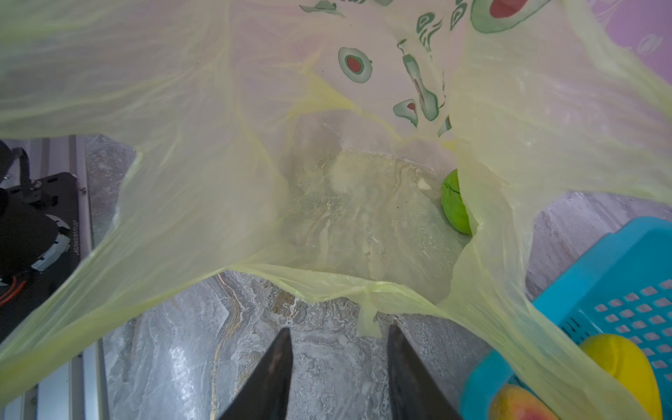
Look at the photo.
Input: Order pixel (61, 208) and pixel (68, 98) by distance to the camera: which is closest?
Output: pixel (68, 98)
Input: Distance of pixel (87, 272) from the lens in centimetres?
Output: 11.1 centimetres
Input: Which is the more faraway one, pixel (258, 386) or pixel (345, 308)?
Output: pixel (345, 308)
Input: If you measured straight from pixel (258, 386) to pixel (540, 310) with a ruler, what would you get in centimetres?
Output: 17.5 centimetres
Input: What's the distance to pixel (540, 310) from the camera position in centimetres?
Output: 15.1 centimetres
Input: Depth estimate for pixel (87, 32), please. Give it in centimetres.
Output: 7.7 centimetres
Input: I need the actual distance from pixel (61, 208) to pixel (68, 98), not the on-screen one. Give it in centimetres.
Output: 30.9 centimetres
